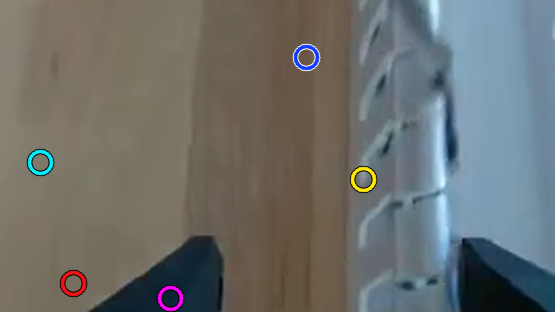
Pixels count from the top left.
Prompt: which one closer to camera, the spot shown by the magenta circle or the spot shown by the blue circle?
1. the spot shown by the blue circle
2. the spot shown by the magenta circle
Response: 2

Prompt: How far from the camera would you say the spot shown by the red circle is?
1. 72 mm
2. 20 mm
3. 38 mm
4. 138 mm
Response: 4

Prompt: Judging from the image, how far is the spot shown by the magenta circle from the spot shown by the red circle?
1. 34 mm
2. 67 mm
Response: 2

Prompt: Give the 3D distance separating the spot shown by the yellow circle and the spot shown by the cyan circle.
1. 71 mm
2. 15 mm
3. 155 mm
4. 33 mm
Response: 1

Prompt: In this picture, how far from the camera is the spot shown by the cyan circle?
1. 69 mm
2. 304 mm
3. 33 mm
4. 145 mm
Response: 4

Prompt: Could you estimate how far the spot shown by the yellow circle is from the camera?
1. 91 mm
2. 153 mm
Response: 2

